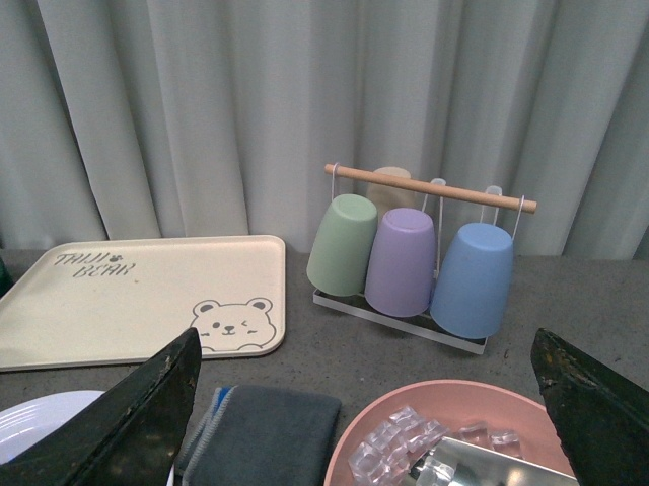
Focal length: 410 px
point x=148, y=108/point x=117, y=366 closer to camera: point x=117, y=366
estimated depth of point x=236, y=312 (centimeters): 54
camera range to point x=199, y=237 (centimeters): 68
